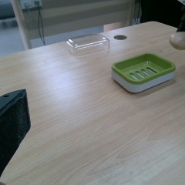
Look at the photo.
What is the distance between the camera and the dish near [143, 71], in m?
I'd estimate 0.398 meters.

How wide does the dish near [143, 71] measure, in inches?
5.4 inches wide.

